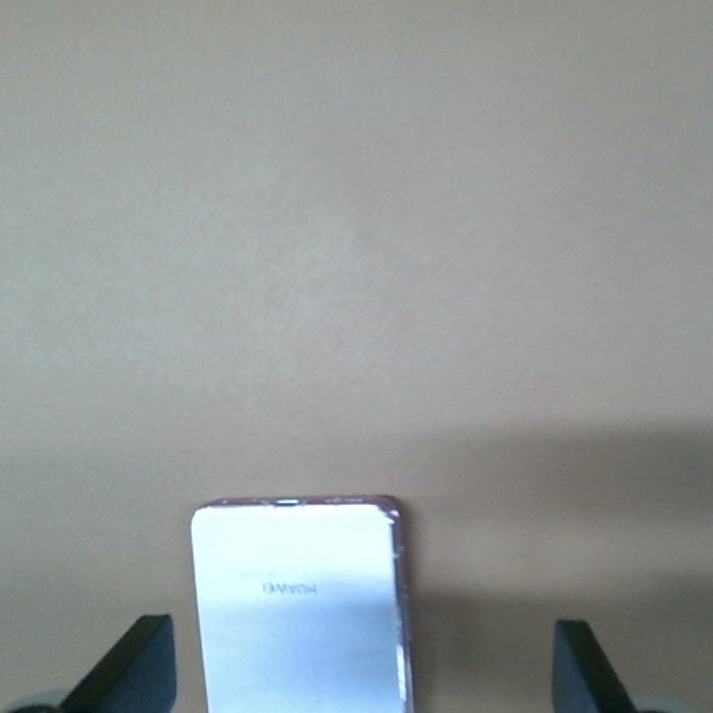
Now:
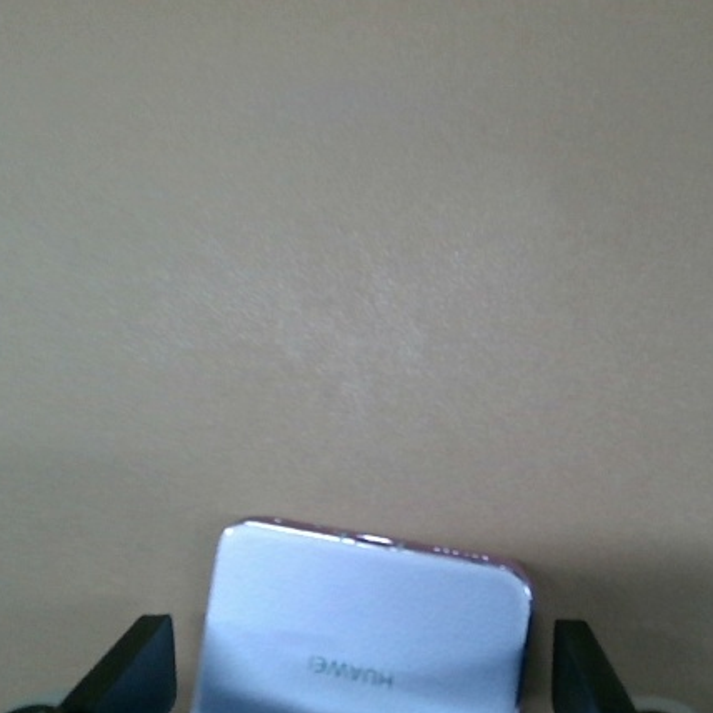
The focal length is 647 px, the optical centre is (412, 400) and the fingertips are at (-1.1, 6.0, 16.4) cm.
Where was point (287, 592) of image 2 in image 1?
[239, 548]
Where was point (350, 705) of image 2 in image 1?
[296, 627]
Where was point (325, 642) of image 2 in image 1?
[269, 574]
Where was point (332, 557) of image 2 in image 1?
[262, 519]
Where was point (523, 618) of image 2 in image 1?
[388, 536]
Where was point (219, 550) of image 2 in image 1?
[191, 529]
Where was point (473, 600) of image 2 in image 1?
[354, 530]
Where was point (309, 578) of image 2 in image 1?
[251, 536]
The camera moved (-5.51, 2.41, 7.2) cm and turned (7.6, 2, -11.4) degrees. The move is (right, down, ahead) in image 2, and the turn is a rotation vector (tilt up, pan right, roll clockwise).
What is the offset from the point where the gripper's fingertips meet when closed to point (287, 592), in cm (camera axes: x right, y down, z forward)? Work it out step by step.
In image 1: (239, 548)
Lens distortion: small
With the camera's turn undone = (239, 548) rotated by (-7.6, -2, 11.4) degrees = (172, 601)
Shift in x = 172 - 287 = -115 px
Pixels from centre = 172 - 412 = -240 px
Depth = (focal length * move right - pixels from centre * move ahead) / shift = (647 * (-5.51) - (-240) * 7.2) / (-115) = (-3564.97 - (-1728)) / (-115) = -1836.97 / (-115) = 16.0 cm
Right of the camera = (x - centre x) * depth / focal length = (287 - 412) * 16.0 / 647 = -3.1 cm
Down from the camera = (y - centre y) * depth / focal length = (592 - 400) * 16.0 / 647 = 4.7 cm
Offset = (right, down, depth) - fingertips = (-3.1, 4.7, 16.0) - (-1.1, 6.0, 16.4) = (-2.0, -1.3, -0.4) cm
Between the fingers? maybe
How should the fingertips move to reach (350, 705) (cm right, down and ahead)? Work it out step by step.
In image 1: (296, 627)
Lens distortion: small
With the camera's turn undone = (296, 627) rotated by (-7.6, -2, 11.4) degrees = (211, 698)
Shift in x = 211 - 350 = -139 px
Pixels from centre = 211 - 412 = -201 px
Depth = (focal length * move right - pixels from centre * move ahead) / shift = (647 * (-5.51) - (-201) * 7.2) / (-139) = (-3564.97 - (-1447.2)) / (-139) = -2117.77 / (-139) = 15.2 cm
Right of the camera = (x - centre x) * depth / focal length = (350 - 412) * 15.2 / 647 = -1.5 cm
Down from the camera = (y - centre y) * depth / focal length = (705 - 400) * 15.2 / 647 = 7.2 cm
Offset = (right, down, depth) - fingertips = (-1.5, 7.2, 15.2) - (-1.1, 6.0, 16.4) = (-0.4, 1.2, -1.2) cm
Between the fingers? maybe
